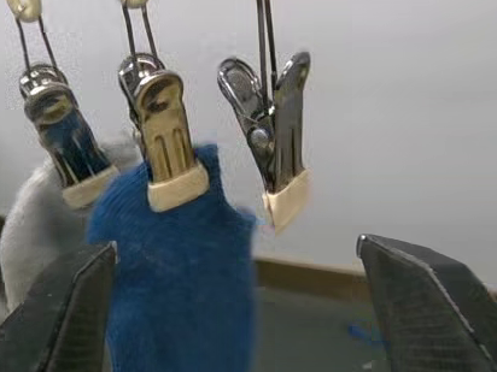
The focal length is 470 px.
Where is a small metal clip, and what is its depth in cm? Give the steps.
Pixel: (153, 90)
Endpoints: (130, 106), (182, 93)
Apparent span = sqrt((182 - 130)**2 + (106 - 93)**2) = 54 px
True span ~ 1.8 cm
Depth = focal length * true span / apparent span = 470 * 1.8 / 54 = 15.7 cm
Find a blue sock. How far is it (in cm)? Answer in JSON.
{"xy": [206, 263], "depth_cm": 18.0}
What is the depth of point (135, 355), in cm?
16.9
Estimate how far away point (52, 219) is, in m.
0.168
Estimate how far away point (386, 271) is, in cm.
9.2
